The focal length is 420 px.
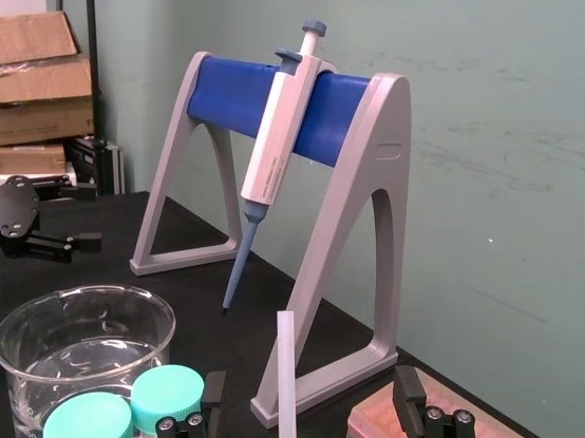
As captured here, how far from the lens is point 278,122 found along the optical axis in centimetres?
32.5

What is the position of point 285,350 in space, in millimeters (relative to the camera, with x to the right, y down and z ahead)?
(-3, 52, 160)

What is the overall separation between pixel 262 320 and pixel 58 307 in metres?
0.242

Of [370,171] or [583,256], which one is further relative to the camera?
[583,256]

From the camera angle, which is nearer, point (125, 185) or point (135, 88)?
point (135, 88)

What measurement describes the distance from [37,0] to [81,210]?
215.1 cm

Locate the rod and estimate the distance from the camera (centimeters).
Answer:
(284, 387), 15.8 centimeters

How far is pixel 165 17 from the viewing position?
1.269m

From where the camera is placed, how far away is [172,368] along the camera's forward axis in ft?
0.670

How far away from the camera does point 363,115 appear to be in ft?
0.940

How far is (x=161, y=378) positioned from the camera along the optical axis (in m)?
0.196

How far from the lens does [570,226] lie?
0.551 m

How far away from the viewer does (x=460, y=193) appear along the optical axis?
658 millimetres

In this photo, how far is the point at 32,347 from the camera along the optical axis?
23.9 centimetres

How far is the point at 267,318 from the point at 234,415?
0.482 ft

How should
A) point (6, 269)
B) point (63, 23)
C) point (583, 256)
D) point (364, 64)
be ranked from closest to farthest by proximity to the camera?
1. point (6, 269)
2. point (583, 256)
3. point (364, 64)
4. point (63, 23)

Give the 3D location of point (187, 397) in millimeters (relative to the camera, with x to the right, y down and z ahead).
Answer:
(-48, 82, 186)

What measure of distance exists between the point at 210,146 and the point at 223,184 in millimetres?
651
